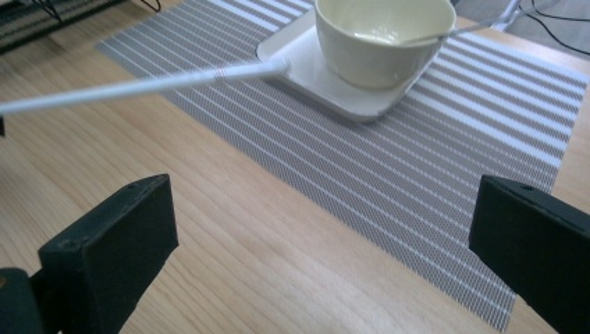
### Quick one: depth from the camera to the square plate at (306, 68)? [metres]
It's roughly 0.310 m from the lens.

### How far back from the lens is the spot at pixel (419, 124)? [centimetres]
Its depth is about 27.3 cm.

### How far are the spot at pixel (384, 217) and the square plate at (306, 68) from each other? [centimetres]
The distance is about 17.3 cm.

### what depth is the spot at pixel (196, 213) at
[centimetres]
Roughly 21.9 cm.

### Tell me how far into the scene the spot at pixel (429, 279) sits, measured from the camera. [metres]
0.196 m or so.

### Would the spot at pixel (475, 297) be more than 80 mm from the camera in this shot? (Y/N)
Y

